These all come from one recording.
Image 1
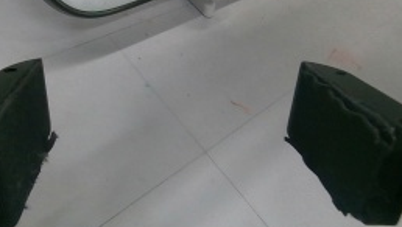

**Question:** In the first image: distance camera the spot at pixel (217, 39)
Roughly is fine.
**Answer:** 237 millimeters

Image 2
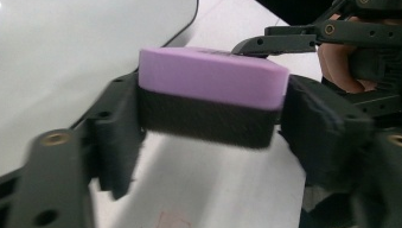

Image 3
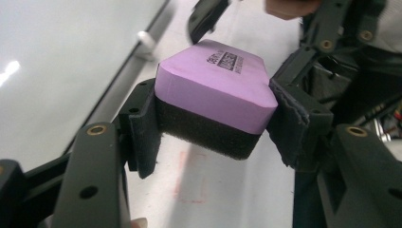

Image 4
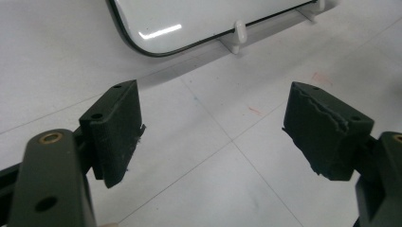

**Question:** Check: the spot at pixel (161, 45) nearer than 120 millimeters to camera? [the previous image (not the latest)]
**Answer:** no

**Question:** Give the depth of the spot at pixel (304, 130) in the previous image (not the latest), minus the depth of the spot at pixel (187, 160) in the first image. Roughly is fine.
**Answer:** -103 millimeters

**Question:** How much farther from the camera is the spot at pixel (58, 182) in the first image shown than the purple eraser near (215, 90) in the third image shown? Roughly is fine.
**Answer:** 63 millimeters

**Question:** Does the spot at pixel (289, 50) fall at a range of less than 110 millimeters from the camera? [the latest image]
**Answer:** no

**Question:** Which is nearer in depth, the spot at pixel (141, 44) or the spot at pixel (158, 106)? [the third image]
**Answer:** the spot at pixel (158, 106)

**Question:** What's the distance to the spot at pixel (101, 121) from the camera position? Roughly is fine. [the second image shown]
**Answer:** 78 millimeters

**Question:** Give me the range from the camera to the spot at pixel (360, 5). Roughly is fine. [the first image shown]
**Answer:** 334 millimeters

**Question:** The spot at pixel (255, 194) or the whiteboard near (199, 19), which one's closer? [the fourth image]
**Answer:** the spot at pixel (255, 194)

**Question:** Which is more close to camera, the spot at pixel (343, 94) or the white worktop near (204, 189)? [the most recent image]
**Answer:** the white worktop near (204, 189)

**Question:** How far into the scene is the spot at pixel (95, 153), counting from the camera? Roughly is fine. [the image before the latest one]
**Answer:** 66 millimeters

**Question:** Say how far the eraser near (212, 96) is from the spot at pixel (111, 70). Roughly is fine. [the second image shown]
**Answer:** 113 millimeters

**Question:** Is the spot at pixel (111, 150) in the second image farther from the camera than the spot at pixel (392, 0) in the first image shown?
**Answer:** no

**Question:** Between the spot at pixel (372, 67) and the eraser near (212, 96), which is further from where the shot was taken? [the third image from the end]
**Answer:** the spot at pixel (372, 67)

